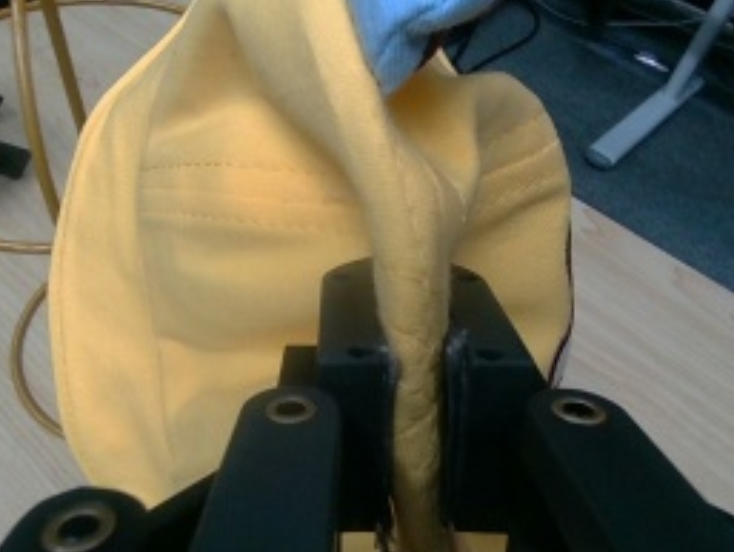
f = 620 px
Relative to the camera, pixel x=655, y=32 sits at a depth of 185.4 cm.
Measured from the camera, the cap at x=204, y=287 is 13.6 cm away.
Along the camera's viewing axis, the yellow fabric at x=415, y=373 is 8.5 cm out.
